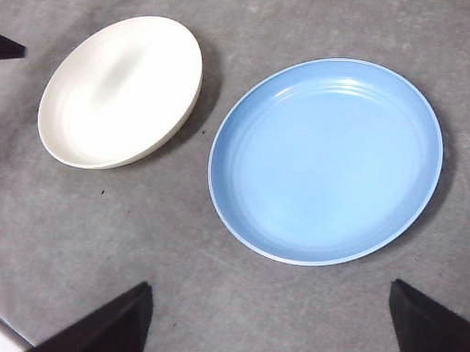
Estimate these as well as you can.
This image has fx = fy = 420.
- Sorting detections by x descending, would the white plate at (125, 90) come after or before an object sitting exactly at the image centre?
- after
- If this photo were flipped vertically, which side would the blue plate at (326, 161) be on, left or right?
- right
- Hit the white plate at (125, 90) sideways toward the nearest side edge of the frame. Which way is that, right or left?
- left
